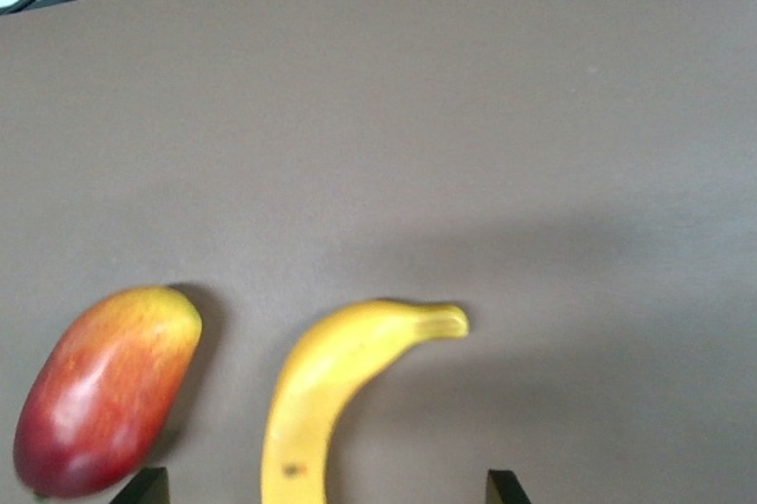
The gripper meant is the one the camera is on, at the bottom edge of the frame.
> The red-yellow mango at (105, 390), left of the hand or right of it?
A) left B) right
A
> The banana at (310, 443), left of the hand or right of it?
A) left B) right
A
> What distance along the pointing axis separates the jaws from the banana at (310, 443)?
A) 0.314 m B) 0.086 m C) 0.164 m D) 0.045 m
B
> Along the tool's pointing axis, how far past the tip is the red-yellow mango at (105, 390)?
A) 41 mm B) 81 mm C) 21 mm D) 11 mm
B
